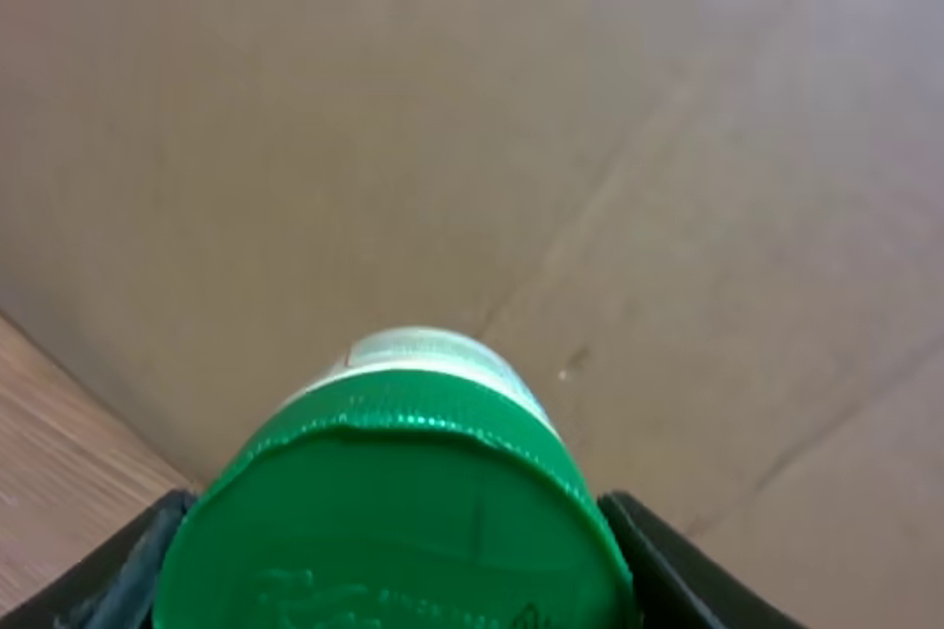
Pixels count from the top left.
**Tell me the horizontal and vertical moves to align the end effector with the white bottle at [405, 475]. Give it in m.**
left: 0.001 / up: 0.024

